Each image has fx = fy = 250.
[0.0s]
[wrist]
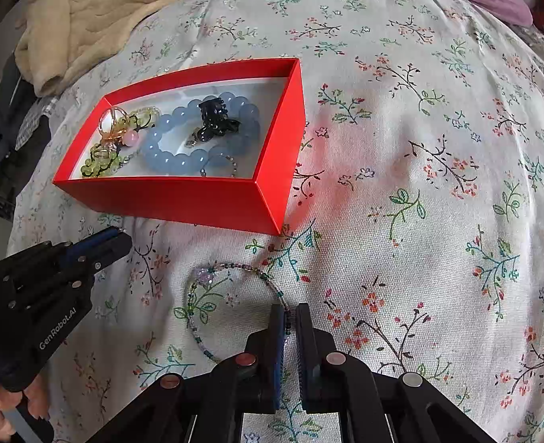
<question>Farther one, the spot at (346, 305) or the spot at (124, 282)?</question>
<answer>The spot at (124, 282)</answer>
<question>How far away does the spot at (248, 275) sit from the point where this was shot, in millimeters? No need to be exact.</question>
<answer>~134 millimetres</answer>
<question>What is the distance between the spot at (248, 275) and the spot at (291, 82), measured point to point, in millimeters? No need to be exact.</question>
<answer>~107 millimetres</answer>
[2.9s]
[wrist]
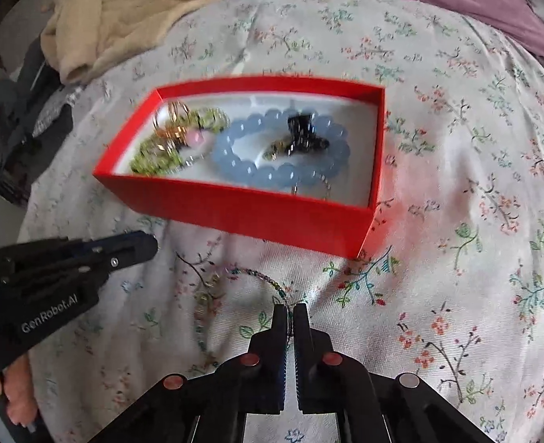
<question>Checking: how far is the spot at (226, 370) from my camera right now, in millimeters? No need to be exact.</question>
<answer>~69 millimetres</answer>
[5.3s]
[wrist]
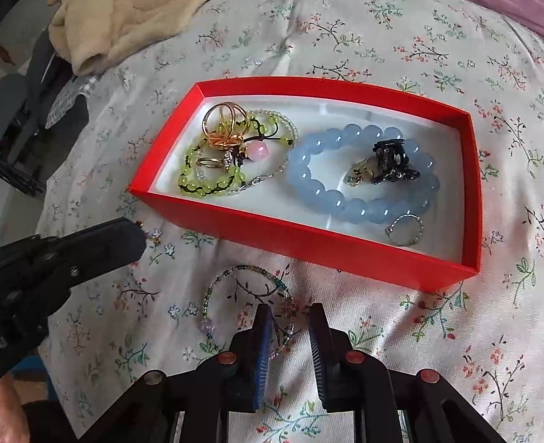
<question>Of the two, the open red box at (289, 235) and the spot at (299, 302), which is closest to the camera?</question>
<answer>The open red box at (289, 235)</answer>
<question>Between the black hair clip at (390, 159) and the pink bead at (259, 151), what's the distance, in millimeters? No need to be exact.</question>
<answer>~69 millimetres</answer>
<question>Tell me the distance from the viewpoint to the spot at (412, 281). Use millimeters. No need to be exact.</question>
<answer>~107 millimetres</answer>
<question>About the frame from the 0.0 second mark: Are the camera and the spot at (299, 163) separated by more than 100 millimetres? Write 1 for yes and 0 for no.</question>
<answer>1</answer>
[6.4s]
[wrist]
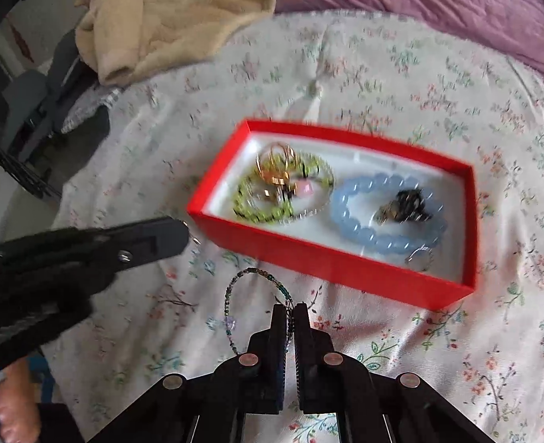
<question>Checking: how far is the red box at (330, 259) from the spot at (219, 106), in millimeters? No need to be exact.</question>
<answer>~262 millimetres</answer>
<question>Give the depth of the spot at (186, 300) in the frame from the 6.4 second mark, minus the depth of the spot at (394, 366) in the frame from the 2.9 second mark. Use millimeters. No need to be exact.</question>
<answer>81 millimetres</answer>
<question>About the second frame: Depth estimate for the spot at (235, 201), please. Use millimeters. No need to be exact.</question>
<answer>~117 millimetres</answer>
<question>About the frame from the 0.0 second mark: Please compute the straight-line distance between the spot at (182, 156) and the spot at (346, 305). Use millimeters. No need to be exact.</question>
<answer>~118 millimetres</answer>
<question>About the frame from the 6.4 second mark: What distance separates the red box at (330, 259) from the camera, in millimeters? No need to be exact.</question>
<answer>~131 millimetres</answer>
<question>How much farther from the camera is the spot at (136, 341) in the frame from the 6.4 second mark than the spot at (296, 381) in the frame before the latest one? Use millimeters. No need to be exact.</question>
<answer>57 millimetres</answer>
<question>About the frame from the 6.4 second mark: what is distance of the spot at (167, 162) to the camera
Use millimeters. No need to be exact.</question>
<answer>~273 millimetres</answer>
